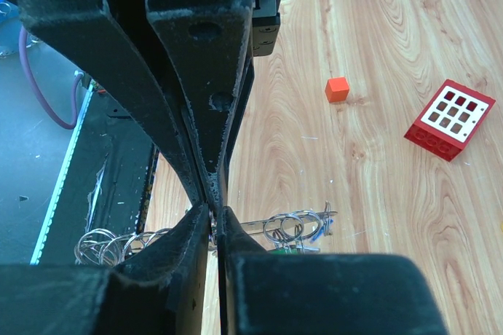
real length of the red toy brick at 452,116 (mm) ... 100
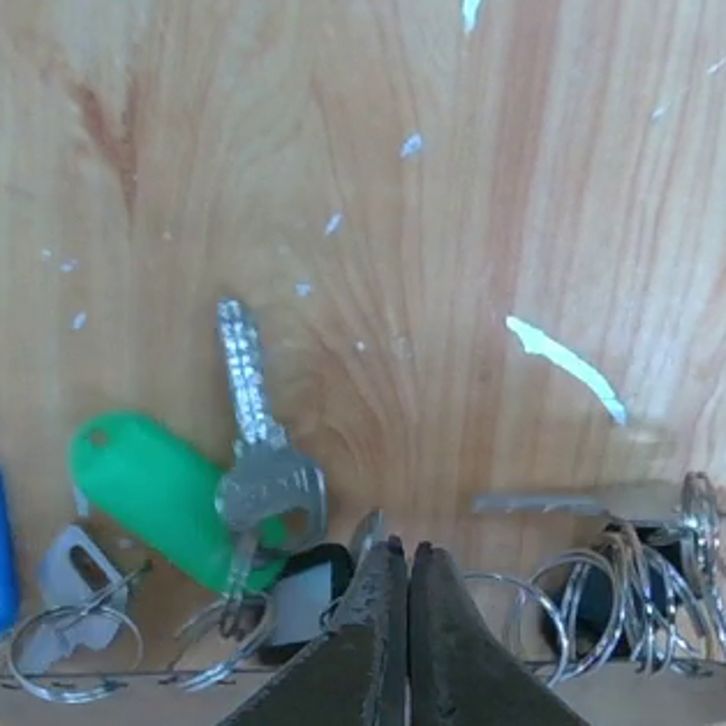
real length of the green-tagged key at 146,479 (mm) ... 40
